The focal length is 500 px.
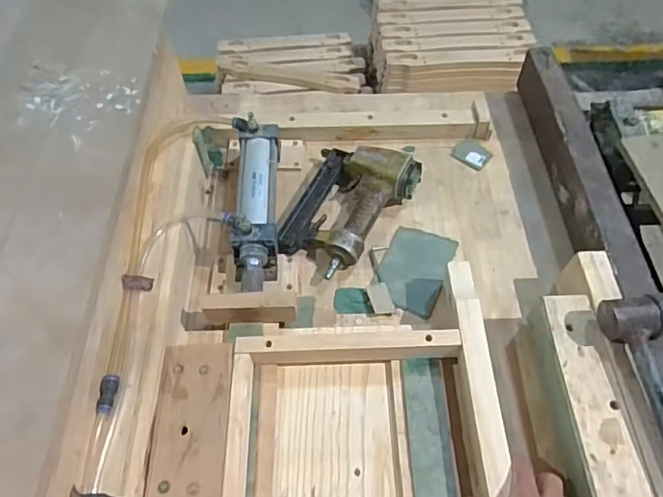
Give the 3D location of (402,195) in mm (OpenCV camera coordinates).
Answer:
(107, -81, 761)

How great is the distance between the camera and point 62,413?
0.475m

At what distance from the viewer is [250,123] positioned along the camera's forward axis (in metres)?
0.756

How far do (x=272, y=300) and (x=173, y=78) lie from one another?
18.16 inches

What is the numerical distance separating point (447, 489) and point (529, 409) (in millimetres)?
155

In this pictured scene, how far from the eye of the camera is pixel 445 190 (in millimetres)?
816

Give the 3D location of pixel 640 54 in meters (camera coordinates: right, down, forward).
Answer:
(1.486, -0.934, 2.406)

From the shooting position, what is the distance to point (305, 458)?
58.1 cm

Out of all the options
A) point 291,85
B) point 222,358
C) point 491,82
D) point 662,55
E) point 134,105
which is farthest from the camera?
point 662,55

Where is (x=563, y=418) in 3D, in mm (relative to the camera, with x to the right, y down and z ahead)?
(260, 191, 561)

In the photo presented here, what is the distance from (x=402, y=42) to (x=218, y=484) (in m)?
1.512

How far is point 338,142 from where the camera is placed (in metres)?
0.870

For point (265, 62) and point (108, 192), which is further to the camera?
point (265, 62)

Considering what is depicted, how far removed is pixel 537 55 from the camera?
2.871 feet

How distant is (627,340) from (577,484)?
0.166 meters

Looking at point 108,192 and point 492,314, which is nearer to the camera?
point 108,192

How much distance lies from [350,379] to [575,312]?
11.36 inches

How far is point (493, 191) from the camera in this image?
0.814 m

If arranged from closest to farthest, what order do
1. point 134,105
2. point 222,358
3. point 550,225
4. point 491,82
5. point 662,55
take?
point 222,358
point 134,105
point 550,225
point 491,82
point 662,55

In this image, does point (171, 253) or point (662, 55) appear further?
point (662, 55)

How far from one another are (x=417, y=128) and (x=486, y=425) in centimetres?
50.6

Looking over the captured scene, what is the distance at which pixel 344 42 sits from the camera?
1.858m

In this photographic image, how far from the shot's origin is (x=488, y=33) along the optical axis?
5.510ft
